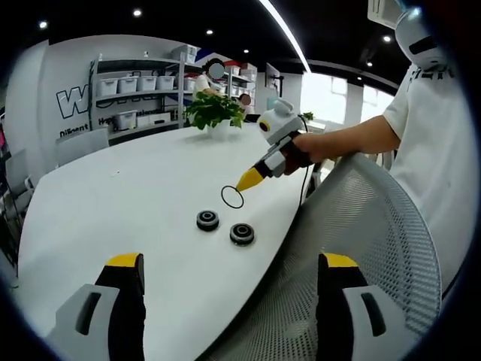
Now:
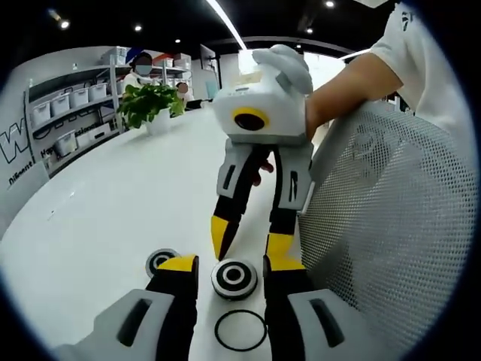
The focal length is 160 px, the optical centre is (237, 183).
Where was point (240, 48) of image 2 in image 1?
[305, 70]
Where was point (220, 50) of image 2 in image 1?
[286, 68]
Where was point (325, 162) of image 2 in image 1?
[324, 190]
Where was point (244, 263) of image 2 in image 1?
[251, 227]
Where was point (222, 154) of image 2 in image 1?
hidden
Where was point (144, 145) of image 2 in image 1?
[204, 145]
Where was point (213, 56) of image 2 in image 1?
[277, 76]
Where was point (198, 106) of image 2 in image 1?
[256, 120]
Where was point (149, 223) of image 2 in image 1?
[203, 197]
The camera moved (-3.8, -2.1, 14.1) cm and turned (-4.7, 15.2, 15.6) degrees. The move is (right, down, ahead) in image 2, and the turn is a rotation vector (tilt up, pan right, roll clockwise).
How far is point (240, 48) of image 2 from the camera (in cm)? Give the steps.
In image 1: (305, 70)
Lens distortion: too large to triangulate
Estimated depth ≈ 409.3 cm
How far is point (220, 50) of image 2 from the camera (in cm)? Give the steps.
In image 1: (286, 68)
Lens distortion: too large to triangulate
Estimated depth ≈ 421.2 cm
